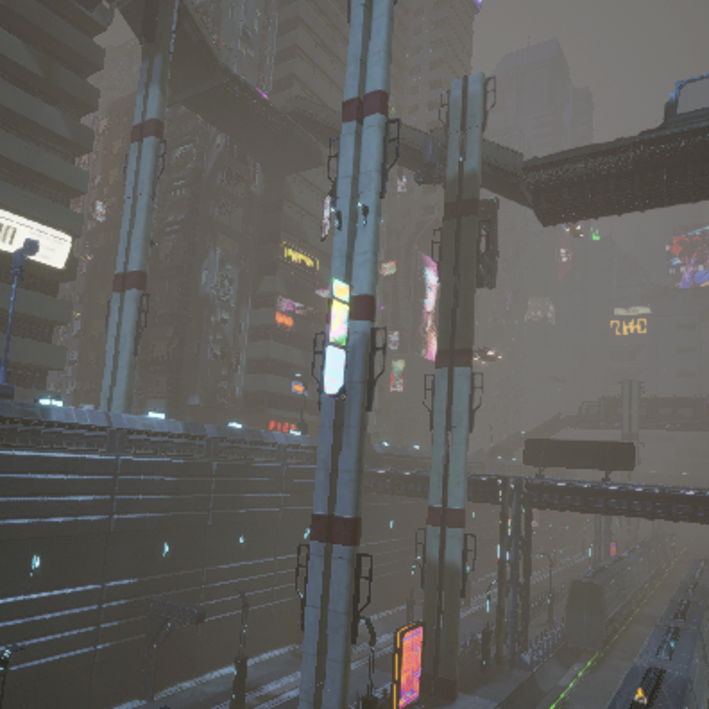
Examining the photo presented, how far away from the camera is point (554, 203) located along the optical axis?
112 ft

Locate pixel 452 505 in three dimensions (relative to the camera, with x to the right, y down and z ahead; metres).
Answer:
(5.48, 8.47, 30.98)

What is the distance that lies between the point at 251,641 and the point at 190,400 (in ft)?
65.1

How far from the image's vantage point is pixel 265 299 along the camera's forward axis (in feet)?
176

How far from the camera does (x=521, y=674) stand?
110 ft

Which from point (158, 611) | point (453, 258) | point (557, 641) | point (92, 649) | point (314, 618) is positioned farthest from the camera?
point (557, 641)

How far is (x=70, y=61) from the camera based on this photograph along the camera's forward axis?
137 feet

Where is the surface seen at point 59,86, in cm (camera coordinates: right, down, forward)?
(-1884, -1706, 3975)

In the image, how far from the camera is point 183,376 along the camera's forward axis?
1888 inches

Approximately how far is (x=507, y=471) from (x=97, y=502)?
58.0 meters

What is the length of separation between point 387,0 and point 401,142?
42.8ft

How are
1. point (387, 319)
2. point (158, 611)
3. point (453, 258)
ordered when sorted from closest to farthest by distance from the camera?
point (158, 611) → point (453, 258) → point (387, 319)

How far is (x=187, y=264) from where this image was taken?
48.7 metres

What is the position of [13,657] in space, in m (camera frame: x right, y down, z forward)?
(-14.01, 12.59, 23.61)

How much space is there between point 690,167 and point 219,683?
3727cm

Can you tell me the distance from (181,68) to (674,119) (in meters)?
32.4

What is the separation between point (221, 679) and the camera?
30.9 meters

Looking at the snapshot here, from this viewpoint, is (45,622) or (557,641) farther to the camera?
(557,641)

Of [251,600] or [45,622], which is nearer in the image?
[45,622]

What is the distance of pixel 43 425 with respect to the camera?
25980mm

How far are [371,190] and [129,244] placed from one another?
1655 cm

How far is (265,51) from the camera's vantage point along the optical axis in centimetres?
5808
